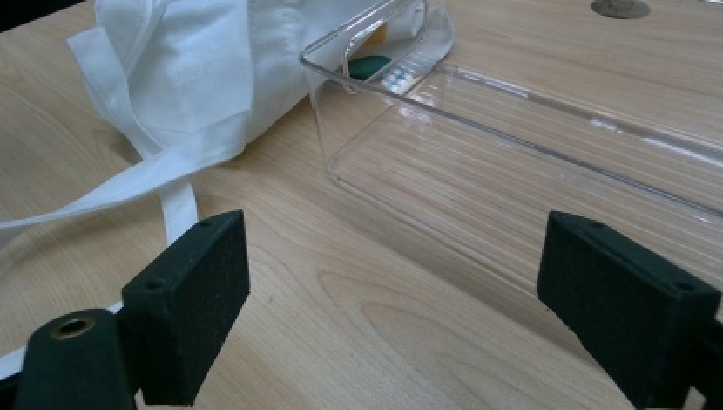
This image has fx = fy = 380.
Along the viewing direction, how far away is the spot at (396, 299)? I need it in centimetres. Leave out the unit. 17.8
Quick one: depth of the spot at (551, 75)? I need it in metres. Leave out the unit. 0.291
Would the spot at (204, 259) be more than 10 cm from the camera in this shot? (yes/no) No
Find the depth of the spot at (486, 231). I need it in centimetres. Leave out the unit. 19.9
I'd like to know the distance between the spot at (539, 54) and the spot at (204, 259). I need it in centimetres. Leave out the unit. 32.7
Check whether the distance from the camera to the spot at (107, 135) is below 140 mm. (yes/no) No
